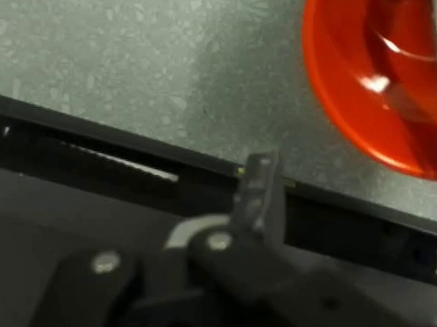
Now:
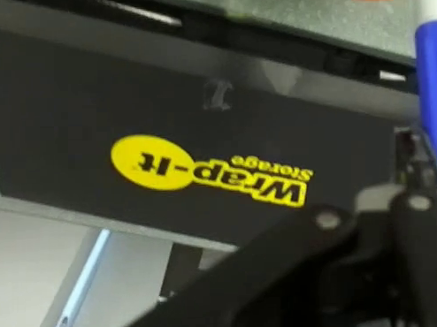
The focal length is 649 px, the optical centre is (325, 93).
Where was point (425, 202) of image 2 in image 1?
on the gripper
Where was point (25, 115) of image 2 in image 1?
out of view
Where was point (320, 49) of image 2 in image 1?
[361, 226]
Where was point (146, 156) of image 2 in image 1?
out of view
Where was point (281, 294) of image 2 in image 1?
on the gripper
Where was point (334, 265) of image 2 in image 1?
on the gripper
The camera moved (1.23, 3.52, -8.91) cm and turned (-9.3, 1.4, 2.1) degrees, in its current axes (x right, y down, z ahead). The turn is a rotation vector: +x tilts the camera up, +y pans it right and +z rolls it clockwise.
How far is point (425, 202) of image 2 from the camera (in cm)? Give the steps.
Match in image 1: it moves with the camera, so can't triangulate
Depth ≈ 12.6 cm
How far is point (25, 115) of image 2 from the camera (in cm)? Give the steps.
Match in image 1: out of view, so can't triangulate
Depth ≈ 36.1 cm
